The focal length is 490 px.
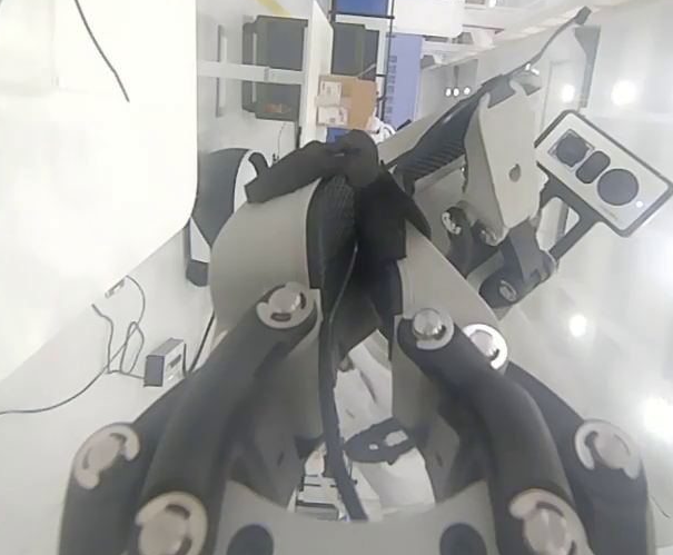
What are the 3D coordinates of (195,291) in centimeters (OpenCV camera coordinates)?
(-74.1, 3.8, 275.8)

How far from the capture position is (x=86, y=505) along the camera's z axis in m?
0.078

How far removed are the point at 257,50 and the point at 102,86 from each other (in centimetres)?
279.9

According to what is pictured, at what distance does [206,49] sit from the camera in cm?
235.7

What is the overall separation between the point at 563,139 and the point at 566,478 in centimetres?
20.8

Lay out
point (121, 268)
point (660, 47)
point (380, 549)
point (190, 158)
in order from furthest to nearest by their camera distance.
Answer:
point (660, 47), point (190, 158), point (121, 268), point (380, 549)

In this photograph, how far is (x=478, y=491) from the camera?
0.074 meters

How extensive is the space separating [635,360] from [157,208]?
5.461m

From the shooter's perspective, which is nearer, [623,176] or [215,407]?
[215,407]

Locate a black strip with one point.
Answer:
(325, 382)

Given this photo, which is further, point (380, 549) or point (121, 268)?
point (121, 268)

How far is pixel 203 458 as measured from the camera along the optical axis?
3.01 inches

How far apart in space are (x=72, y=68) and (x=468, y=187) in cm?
29.1

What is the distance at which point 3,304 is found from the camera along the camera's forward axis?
298 millimetres

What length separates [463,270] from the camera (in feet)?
0.572

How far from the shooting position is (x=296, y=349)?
0.095 m

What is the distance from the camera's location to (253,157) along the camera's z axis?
98.60 inches

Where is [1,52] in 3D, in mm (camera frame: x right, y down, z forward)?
(-175, -121, 257)
